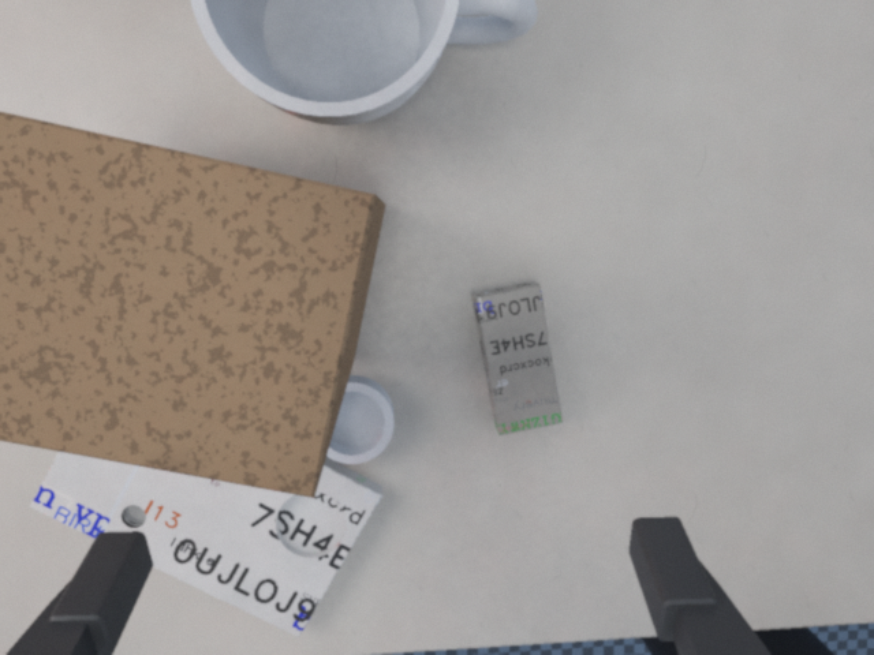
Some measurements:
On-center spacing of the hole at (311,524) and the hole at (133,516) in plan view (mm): 76
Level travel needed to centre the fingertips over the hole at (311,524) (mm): 84
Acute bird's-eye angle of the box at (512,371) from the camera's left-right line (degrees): 79
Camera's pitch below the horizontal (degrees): 81
